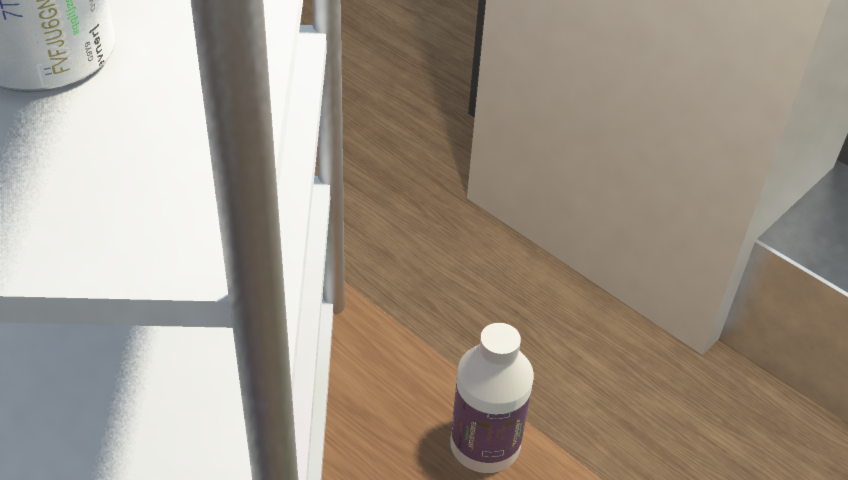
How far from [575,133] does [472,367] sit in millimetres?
1264

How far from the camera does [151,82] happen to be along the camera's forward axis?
49.1 cm

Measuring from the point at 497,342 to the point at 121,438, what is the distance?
343 mm

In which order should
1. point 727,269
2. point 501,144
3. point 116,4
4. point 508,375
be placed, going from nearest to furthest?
point 116,4, point 508,375, point 727,269, point 501,144

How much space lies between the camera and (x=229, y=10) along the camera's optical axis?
0.299 metres

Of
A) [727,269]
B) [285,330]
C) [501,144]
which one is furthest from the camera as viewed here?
[501,144]

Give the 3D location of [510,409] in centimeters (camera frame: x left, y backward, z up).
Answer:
(-6.6, -82.7, -13.0)

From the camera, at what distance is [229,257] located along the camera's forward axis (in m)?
0.373

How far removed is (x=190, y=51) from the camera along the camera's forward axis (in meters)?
0.509

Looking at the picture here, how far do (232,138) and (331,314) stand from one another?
2.148 feet

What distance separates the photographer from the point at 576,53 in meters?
1.920

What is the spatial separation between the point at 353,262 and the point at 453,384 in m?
1.294

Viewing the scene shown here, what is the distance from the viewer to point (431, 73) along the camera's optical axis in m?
2.695

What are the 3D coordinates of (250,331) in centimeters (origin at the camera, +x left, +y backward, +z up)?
(6.4, -39.8, -3.4)

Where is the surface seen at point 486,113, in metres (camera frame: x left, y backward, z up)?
(-0.126, -2.180, 0.256)

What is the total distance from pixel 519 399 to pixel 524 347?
1274 millimetres

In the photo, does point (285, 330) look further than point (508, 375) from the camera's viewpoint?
No

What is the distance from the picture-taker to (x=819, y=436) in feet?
6.467

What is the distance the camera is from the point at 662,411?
6.547ft

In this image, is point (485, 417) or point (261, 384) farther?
point (485, 417)

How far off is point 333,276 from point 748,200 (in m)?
1.060

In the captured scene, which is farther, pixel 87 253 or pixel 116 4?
pixel 116 4

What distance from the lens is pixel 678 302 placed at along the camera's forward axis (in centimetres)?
206.1
